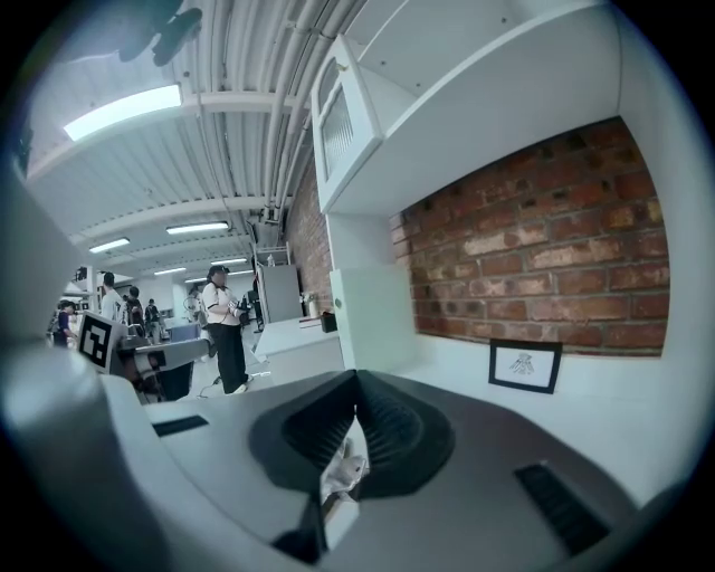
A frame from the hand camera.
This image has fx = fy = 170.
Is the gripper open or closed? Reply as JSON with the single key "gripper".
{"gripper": "closed"}
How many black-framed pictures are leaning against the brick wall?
There is one black-framed picture against the brick wall.
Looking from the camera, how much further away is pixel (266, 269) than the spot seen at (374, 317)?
1.76 metres
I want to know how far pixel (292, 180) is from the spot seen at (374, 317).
2.42 metres
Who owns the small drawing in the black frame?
The photo doesn't show who owns the framed drawing, so I can't tell.
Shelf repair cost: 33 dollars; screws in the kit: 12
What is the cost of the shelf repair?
33 dollars
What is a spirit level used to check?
A spirit level is used to check whether a surface is perfectly horizontal or vertical.
